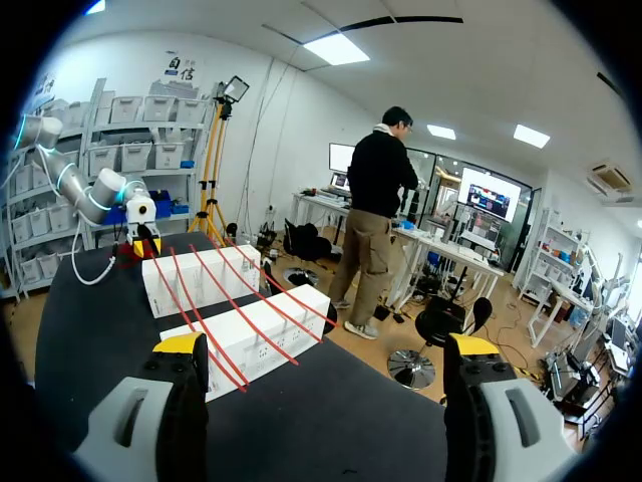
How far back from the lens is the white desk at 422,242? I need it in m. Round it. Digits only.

1.59

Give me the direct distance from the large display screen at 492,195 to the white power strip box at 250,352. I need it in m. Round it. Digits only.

2.10

